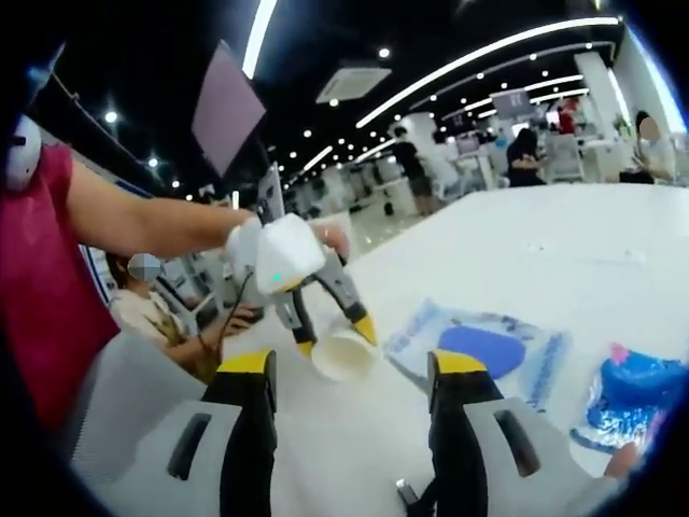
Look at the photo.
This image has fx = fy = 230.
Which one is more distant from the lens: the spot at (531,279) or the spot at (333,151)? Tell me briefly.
The spot at (333,151) is the farther one.

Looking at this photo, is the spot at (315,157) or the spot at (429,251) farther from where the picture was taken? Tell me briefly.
The spot at (315,157) is deeper.

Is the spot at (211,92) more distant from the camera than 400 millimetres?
Yes

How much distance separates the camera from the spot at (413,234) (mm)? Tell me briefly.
About 735 millimetres from the camera.

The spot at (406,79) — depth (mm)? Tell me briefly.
About 3270 millimetres from the camera.

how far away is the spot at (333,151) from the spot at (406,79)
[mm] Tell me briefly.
Close to 2340 millimetres.

